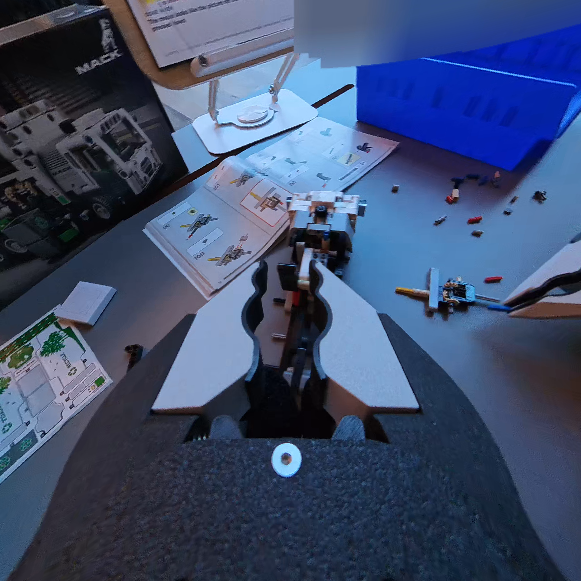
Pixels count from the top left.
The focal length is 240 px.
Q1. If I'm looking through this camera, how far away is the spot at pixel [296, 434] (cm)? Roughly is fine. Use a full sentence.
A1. Seen from the camera, the spot at pixel [296, 434] lies at a depth of 21 centimetres.

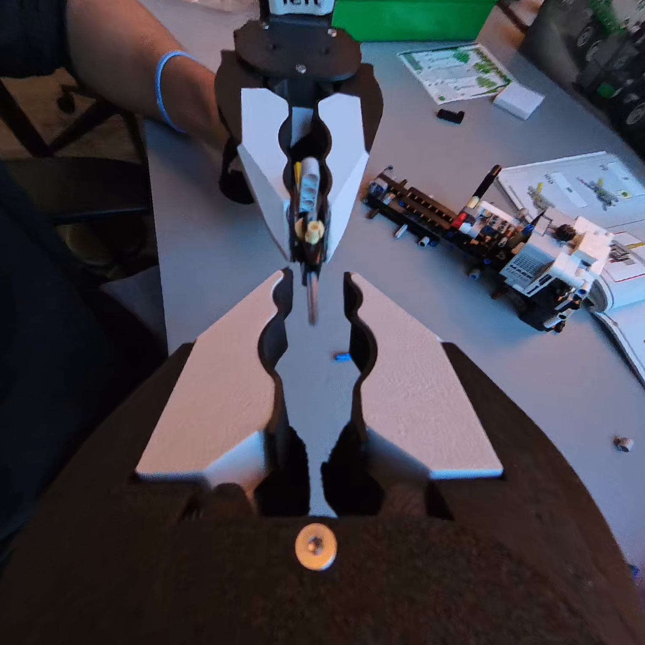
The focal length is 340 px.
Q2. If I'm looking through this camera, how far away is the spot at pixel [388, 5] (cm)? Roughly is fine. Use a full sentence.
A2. Seen from the camera, the spot at pixel [388, 5] lies at a depth of 43 centimetres.

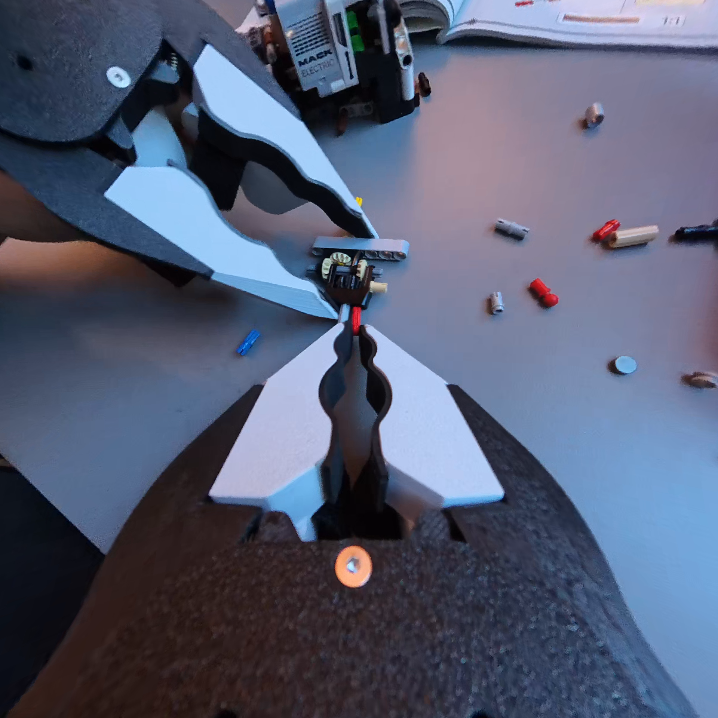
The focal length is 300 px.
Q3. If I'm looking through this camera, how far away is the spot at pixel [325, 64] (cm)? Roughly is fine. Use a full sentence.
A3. Seen from the camera, the spot at pixel [325, 64] lies at a depth of 16 centimetres.

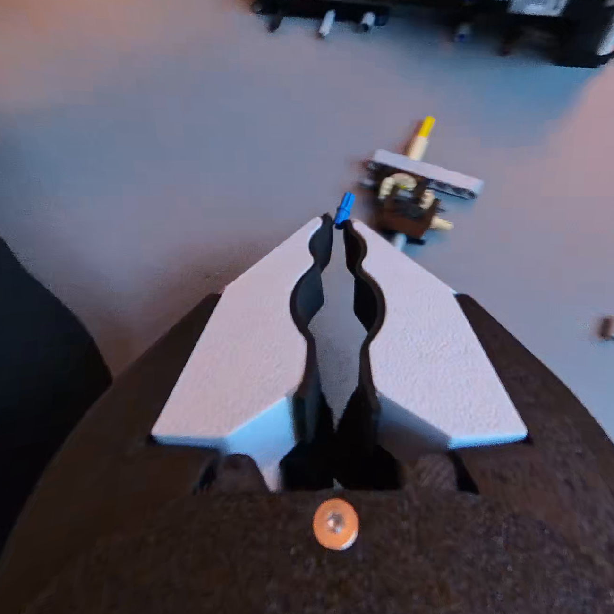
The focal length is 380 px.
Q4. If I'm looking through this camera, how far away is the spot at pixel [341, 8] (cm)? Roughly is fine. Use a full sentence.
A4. Seen from the camera, the spot at pixel [341, 8] lies at a depth of 21 centimetres.

